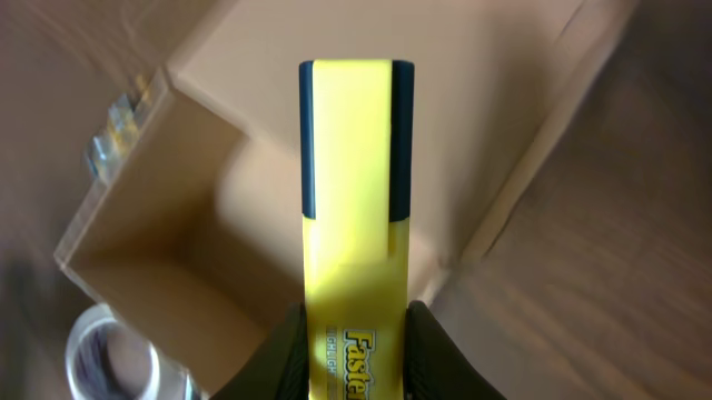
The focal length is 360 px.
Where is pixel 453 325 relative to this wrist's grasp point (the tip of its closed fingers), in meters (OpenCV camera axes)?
(0.073, 0.056, 0.164)

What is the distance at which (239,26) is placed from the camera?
0.660ft

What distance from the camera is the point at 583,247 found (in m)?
0.243

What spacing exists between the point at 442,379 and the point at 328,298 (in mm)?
27

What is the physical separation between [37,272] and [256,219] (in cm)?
23.2

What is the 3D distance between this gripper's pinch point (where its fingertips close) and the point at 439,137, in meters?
0.111

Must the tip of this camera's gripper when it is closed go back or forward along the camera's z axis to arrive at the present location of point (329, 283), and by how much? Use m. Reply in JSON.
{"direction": "back", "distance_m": 0.020}

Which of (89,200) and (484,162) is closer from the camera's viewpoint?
(484,162)

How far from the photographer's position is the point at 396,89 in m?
0.067

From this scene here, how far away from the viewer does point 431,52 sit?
184 millimetres

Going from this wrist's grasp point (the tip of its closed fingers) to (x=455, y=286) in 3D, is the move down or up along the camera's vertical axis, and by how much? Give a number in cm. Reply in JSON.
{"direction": "down", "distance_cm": 2.8}

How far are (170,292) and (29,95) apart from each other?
10.61 inches

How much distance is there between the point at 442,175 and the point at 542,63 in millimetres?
73

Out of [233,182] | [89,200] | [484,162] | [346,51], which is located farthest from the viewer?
[89,200]

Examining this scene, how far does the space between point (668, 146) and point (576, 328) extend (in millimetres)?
135

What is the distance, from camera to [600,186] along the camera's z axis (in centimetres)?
24.2

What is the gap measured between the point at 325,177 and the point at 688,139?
278mm

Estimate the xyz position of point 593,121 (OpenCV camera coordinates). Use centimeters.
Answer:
(16.4, -5.3, 24.4)

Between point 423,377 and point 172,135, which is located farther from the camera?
point 172,135

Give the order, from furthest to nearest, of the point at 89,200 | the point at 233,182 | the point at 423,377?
the point at 89,200
the point at 233,182
the point at 423,377

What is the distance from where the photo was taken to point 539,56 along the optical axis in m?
0.174

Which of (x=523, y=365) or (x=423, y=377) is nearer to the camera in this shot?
(x=423, y=377)

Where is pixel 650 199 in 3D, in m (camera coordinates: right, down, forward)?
(0.196, 0.001, 0.235)

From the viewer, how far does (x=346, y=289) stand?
0.074m

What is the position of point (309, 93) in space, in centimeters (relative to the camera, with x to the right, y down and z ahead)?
(-0.8, -2.0, 6.9)

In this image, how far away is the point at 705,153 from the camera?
0.230 meters

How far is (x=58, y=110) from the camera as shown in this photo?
0.340 meters
